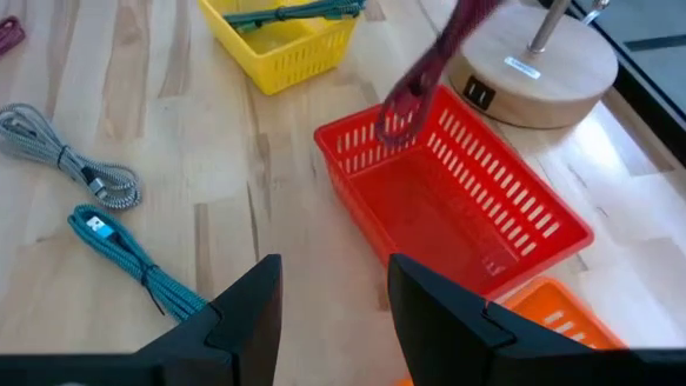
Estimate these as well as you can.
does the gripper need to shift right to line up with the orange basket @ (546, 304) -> Yes.
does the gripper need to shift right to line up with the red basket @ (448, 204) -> Yes.
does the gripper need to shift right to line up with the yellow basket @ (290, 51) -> No.
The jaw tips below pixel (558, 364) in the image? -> No.
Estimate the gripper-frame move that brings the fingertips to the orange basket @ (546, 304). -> Right: 0.121 m / down: 0.067 m / forward: 0.083 m.
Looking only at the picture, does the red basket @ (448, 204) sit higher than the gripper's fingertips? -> Yes.
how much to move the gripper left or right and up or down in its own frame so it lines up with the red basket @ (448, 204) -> Right: 0.099 m / down: 0.044 m.
